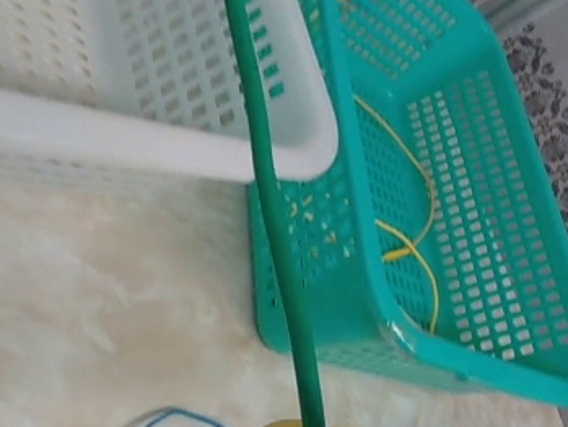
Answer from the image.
shallower of pixel <490, 194> and pixel <262, 318>	pixel <262, 318>
estimated depth of pixel <321, 215>	29.6cm
pixel <450, 165> camera distance	53.8cm
distance camera to pixel <209, 171>	21.8cm
depth reading for pixel <64, 194>	29.6cm
camera range to pixel <227, 66>	30.0cm
